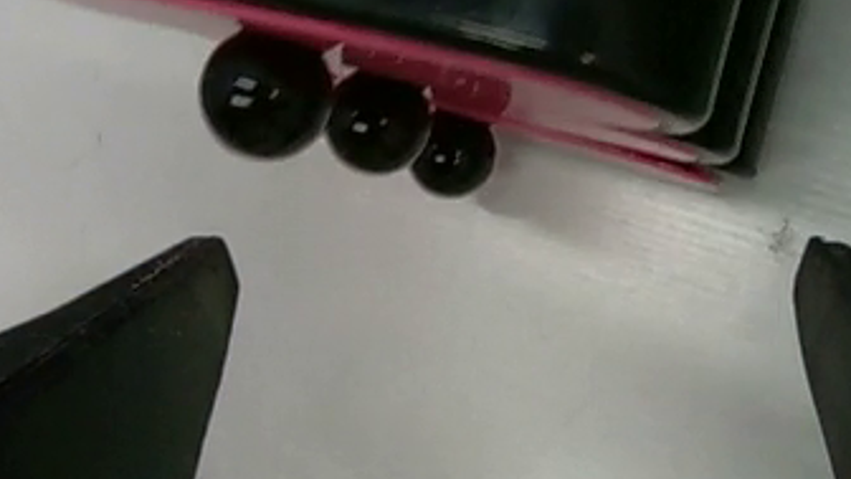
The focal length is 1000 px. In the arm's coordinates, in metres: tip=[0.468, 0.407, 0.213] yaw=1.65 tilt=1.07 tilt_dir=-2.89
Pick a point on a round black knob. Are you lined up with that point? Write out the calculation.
Round black knob: pixel (267, 84)
Going straight down, the gripper lands at: (702, 285)
Offset right in the image ≈ -0.071 m
Offset up in the image ≈ 0.042 m
Image right, in the arm's axes = (cos(yaw), sin(yaw)) = (cos(1.65), sin(1.65)) = (-0.079, 0.997)
Image up, in the arm's axes = (-sin(yaw), cos(yaw)) = (-0.997, -0.079)
Move = offset right × image right + offset up × image up = -0.071 × (-0.079, 0.997) + 0.042 × (-0.997, -0.079) = (-0.036, -0.074) m
Target = tip + move = (0.468, 0.407) + (-0.036, -0.074) = (0.432, 0.333) m
Distance to move = √((-0.036)² + (-0.074)²) = 0.082 m
Lined up (within 0.02 m)? 0.082 ≥ 0.02, so no
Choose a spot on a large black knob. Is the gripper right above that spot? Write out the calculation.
Large black knob: pixel (452, 166)
Going straight down, the gripper lands at: (702, 285)
Offset right in the image ≈ -0.074 m
Offset up in the image ≈ 0.039 m
Image right, in the arm's axes = (cos(yaw), sin(yaw)) = (cos(1.65), sin(1.65)) = (-0.079, 0.997)
Image up, in the arm's axes = (-sin(yaw), cos(yaw)) = (-0.997, -0.079)
Move = offset right × image right + offset up × image up = -0.074 × (-0.079, 0.997) + 0.039 × (-0.997, -0.079) = (-0.033, -0.077) m
Target = tip + move = (0.468, 0.407) + (-0.033, -0.077) = (0.435, 0.330) m
Distance to move = √((-0.033)² + (-0.077)²) = 0.084 m
Lined up (within 0.02 m)? 0.084 ≥ 0.02, so no
